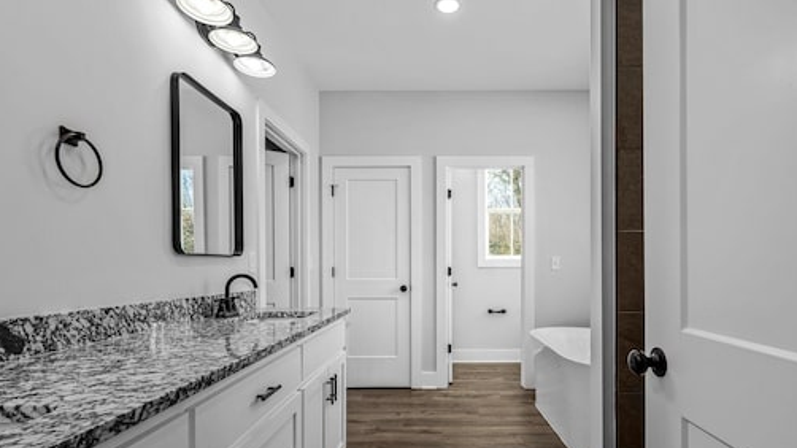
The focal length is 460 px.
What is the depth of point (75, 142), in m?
1.30
